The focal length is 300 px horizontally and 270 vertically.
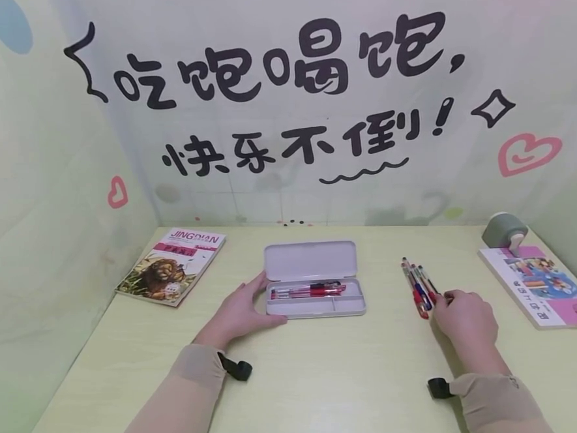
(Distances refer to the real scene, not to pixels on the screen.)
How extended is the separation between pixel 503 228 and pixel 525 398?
1.282ft

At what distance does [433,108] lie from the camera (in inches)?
22.87

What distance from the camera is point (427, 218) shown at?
2.545ft

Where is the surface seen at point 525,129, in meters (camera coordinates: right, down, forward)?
(0.458, -0.187, 0.594)

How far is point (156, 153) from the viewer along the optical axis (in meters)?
0.676

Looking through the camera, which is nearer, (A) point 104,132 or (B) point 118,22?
(B) point 118,22

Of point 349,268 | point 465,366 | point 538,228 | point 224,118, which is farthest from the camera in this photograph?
point 538,228

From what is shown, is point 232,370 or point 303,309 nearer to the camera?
point 232,370

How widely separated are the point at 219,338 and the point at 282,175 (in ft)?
1.298

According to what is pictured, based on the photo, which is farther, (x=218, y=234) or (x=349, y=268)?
(x=218, y=234)

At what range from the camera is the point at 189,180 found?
0.728 m

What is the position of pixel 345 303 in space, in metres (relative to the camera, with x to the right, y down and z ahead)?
(0.113, 0.194, 0.618)

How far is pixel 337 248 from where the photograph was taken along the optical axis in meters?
0.658

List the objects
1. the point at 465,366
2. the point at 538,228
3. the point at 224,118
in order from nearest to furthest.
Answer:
the point at 465,366, the point at 224,118, the point at 538,228

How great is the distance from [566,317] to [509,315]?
8.4 centimetres

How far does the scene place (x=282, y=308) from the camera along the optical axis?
617 mm

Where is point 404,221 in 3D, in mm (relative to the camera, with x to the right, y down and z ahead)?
(299, 15, 792)

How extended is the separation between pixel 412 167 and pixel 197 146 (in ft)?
1.560

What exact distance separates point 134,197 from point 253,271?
1.149 ft

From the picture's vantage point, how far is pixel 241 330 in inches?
21.74

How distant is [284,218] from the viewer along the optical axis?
0.812 meters

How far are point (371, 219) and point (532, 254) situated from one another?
34.4 cm

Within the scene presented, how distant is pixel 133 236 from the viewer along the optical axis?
747 millimetres
